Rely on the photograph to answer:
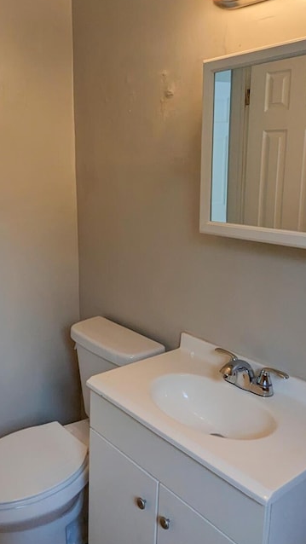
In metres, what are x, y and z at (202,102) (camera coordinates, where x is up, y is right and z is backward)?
(0.52, 0.15, -1.36)

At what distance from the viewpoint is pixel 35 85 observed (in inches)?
70.3

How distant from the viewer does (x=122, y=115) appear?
1689 millimetres

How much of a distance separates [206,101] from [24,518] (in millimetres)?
1379

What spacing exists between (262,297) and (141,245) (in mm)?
543

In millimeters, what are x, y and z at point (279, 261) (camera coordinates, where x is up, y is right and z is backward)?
(34, 343, -1294)

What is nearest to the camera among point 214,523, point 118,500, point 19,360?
point 214,523

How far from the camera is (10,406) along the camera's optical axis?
2001 mm

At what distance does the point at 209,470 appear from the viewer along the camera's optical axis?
3.50 feet

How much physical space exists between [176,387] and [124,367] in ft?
0.58

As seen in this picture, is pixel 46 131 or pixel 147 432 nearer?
pixel 147 432

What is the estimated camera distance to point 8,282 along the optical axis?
187cm

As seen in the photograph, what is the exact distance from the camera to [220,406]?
4.65ft

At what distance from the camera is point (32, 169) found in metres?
1.85

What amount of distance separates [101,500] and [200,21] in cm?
151

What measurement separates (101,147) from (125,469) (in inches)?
46.8

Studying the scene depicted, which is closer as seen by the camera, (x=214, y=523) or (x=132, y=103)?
(x=214, y=523)

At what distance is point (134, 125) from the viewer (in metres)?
1.65

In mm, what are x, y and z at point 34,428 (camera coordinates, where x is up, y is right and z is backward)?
(-603, -465, -1767)

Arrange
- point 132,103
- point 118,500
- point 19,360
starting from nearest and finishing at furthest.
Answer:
1. point 118,500
2. point 132,103
3. point 19,360

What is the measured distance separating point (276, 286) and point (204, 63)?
0.67 meters

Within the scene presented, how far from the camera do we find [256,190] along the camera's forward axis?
1278 mm

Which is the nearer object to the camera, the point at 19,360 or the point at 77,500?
the point at 77,500
